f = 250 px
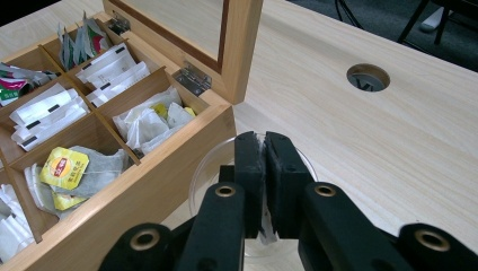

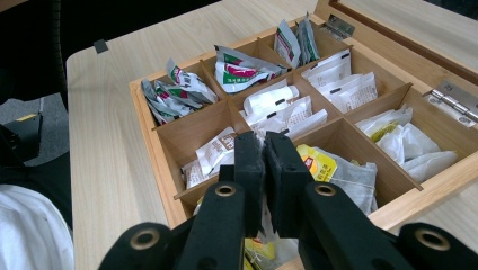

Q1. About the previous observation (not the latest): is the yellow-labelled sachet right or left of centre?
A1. left

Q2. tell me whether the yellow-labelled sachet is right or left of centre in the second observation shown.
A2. right

